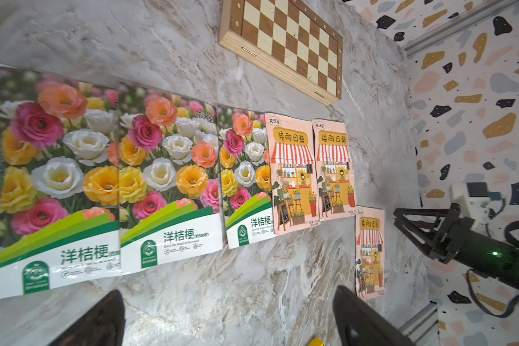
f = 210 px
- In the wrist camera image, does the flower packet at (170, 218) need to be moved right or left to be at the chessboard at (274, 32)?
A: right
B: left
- A
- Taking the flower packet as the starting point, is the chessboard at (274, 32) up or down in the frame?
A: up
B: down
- A
